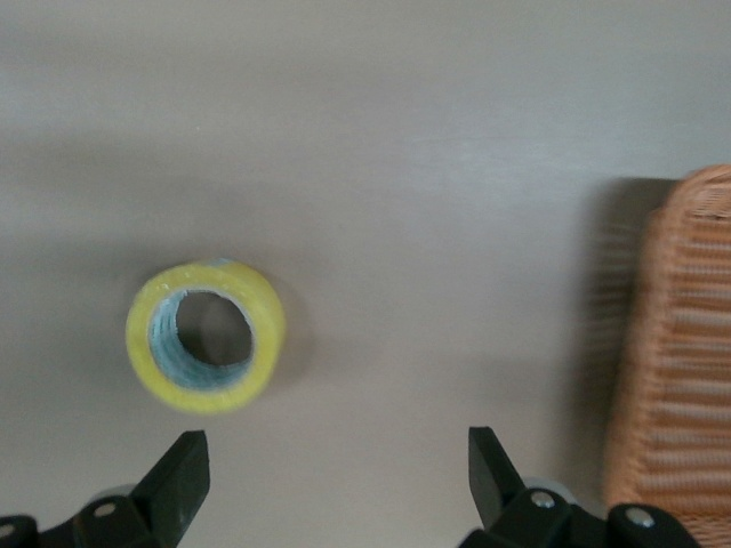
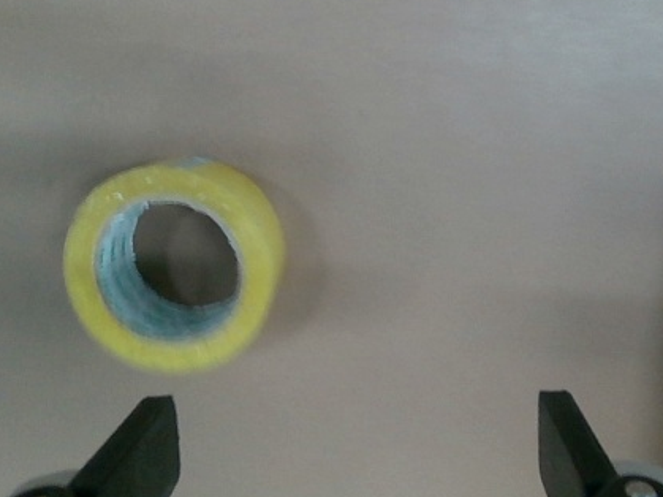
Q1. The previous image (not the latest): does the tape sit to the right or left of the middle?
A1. left

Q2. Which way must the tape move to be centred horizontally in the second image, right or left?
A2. right

